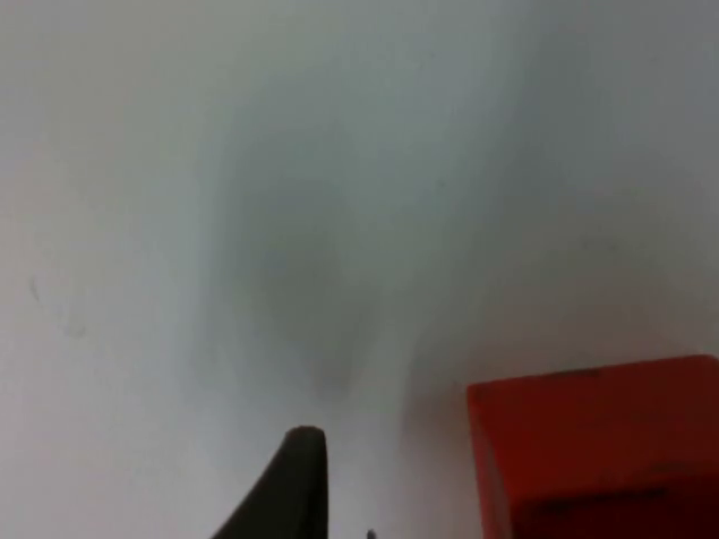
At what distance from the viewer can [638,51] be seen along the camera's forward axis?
13.2 cm

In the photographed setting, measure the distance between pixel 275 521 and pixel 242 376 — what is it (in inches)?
2.33

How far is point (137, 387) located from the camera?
140 mm

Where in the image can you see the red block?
[597,450]

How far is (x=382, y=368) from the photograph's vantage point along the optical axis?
0.138 m

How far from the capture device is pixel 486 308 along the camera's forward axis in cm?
13.7

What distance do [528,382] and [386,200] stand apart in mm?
45

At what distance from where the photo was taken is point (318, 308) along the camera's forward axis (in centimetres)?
13.7

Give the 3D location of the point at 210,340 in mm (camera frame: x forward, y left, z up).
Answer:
(138, 30, -14)

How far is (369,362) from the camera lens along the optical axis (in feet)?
0.453

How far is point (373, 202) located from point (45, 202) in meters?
0.064

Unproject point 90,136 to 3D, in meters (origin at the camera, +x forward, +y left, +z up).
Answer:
(0.135, 0.052, 0.026)

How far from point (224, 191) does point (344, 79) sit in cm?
3.2

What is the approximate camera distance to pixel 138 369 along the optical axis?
13.9 cm

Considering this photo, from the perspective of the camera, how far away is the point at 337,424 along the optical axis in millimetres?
140
